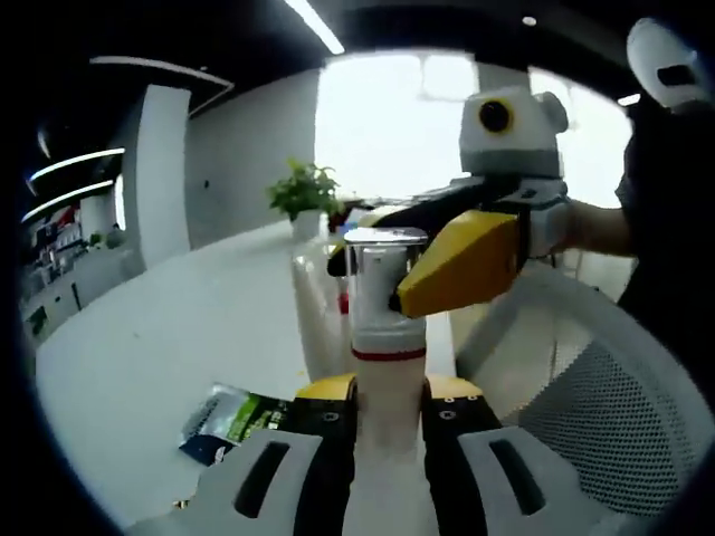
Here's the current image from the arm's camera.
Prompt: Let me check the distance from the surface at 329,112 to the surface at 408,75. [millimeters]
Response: 923 millimeters

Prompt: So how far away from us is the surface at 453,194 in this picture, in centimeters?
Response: 12.8 centimeters

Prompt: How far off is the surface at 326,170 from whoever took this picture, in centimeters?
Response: 104.7 centimeters

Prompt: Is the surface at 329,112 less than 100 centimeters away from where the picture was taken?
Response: No

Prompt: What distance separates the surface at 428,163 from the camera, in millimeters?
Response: 2099 millimeters

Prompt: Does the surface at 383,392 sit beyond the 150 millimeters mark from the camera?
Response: No

